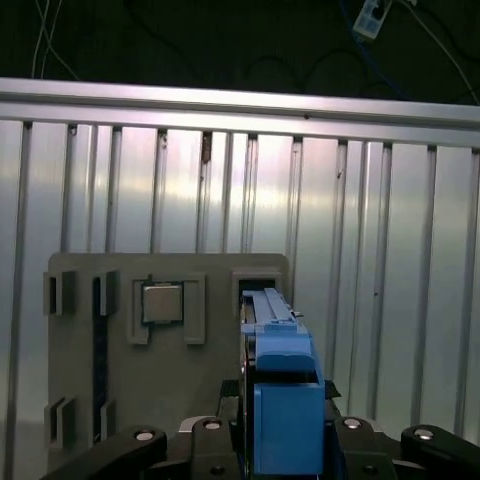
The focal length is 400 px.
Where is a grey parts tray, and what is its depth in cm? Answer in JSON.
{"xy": [145, 325], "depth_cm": 33.3}
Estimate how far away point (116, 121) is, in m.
0.350
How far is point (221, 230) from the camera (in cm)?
35.1
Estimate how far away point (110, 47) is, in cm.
117.6
